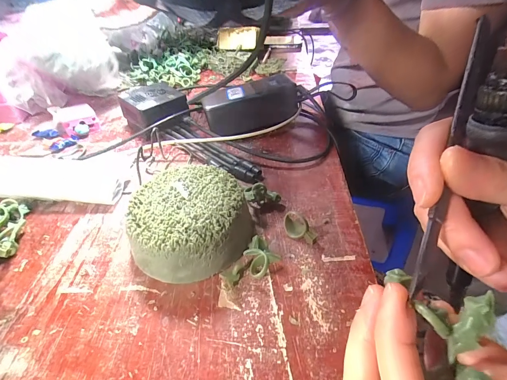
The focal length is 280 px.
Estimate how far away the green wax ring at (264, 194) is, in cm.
28.7
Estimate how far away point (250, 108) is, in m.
0.379
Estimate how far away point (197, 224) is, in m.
0.229
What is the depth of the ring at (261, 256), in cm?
23.4
